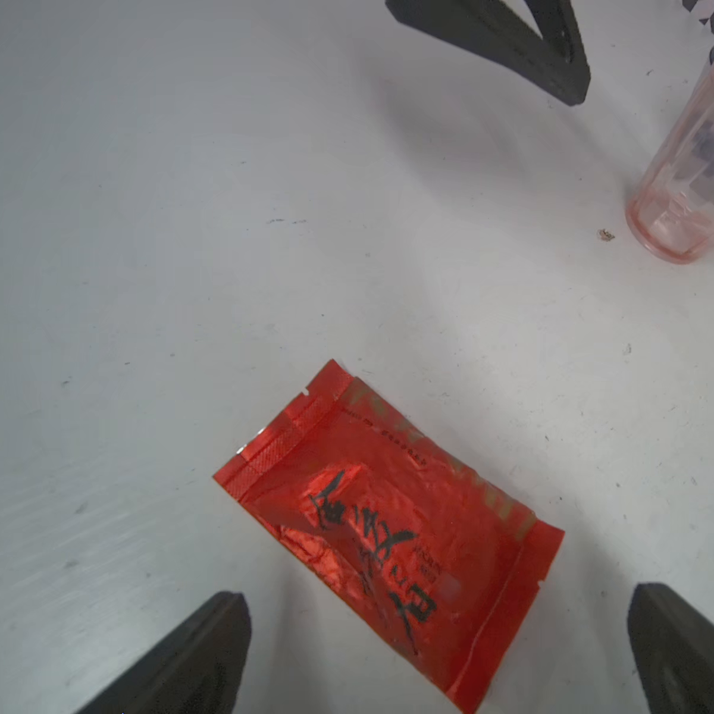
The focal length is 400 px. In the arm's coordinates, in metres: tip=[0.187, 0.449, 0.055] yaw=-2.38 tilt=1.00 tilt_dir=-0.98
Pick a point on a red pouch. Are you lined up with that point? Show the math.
Red pouch: pixel (434, 554)
Where the gripper would land if lowered straight down: (386, 601)
Gap right in the image ≈ 0.015 m
Gap up in the image ≈ 0.013 m
Image right, in the arm's axes = (cos(yaw), sin(yaw)) = (cos(-2.38), sin(-2.38)) = (-0.724, -0.690)
Image up, in the arm's axes = (-sin(yaw), cos(yaw)) = (0.690, -0.724)
Move = gap right × image right + gap up × image up = 0.015 × (-0.724, -0.690) + 0.013 × (0.690, -0.724) = (-0.002, -0.020) m
Goal = tip + move = (0.187, 0.449) + (-0.002, -0.020) = (0.185, 0.429) m
Length of the move = √((-0.002)² + (-0.020)²) = 0.02010 m
Lined up (within 0.02 m)? 0.02010 ≥ 0.02, so no
